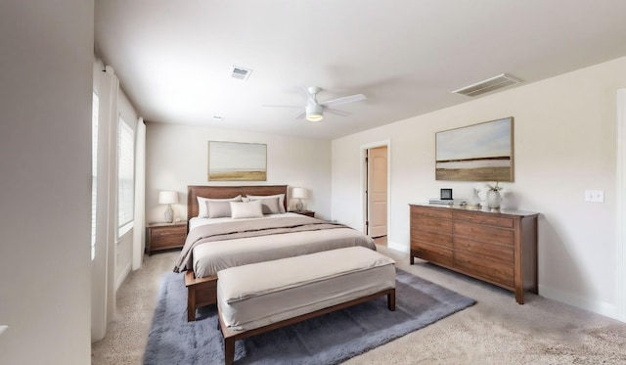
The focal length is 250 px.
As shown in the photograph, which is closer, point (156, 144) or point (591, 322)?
point (591, 322)

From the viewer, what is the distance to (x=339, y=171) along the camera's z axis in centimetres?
623

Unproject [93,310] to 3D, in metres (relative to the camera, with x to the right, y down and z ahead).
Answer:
(-1.75, 1.02, 1.99)

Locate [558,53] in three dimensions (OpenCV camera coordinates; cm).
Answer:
(218, -115, 221)

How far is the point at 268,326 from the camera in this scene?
1887 mm

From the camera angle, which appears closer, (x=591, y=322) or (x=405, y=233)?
(x=591, y=322)

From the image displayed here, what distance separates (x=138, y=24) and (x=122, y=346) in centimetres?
242

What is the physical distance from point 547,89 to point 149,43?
4.02 m

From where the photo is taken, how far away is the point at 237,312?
5.83 feet

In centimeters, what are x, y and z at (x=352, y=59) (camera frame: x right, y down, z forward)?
(37, -114, 230)

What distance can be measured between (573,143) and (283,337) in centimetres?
346

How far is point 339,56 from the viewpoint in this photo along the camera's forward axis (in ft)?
7.37

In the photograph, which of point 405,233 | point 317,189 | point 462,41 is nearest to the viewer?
point 462,41

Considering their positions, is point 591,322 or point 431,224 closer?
point 591,322

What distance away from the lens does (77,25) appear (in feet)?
3.54

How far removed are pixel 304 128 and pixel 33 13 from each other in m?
4.40

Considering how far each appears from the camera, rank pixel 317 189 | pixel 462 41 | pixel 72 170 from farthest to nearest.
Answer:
pixel 317 189
pixel 462 41
pixel 72 170

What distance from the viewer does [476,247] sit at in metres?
3.04

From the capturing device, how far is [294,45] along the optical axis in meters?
2.07

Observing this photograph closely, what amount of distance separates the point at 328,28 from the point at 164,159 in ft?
13.5

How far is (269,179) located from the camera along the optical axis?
18.5ft

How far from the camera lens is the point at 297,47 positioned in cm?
210

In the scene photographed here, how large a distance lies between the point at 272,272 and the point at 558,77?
3.58 meters
